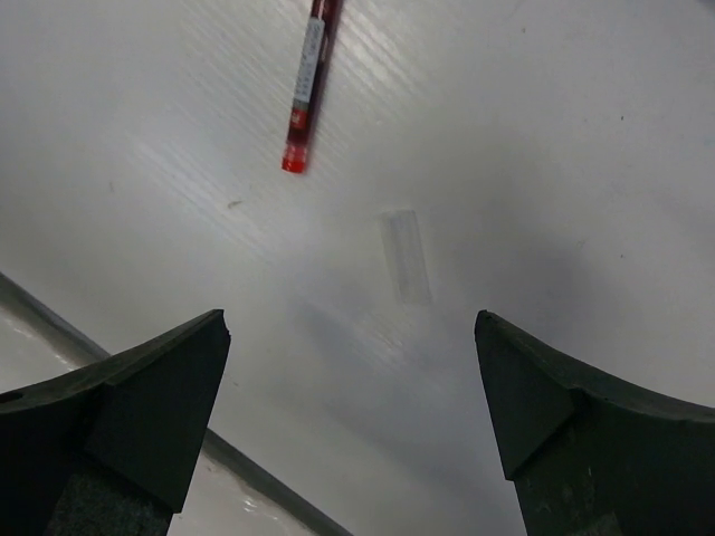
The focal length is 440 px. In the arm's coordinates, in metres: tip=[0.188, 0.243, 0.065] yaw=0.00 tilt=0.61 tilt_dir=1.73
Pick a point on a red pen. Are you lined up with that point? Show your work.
Red pen: at (308, 69)
Spot straight below the gripper: (367, 277)
Gap right in the image ≈ -0.022 m
Gap up in the image ≈ 0.086 m
Image right, in the arm's axes = (cos(yaw), sin(yaw)) = (cos(0.00), sin(0.00)) = (1.000, 0.000)
Image up, in the arm's axes = (-sin(yaw), cos(yaw)) = (0.000, 1.000)
Move = gap right × image right + gap up × image up = -0.022 × (1.000, 0.000) + 0.086 × (0.000, 1.000) = (-0.022, 0.086) m
Goal = tip + move = (0.188, 0.243) + (-0.022, 0.086) = (0.166, 0.329) m
Distance to move = √((-0.022)² + 0.086²) = 0.089 m
Lined up (within 0.02 m)? 0.089 ≥ 0.02, so no
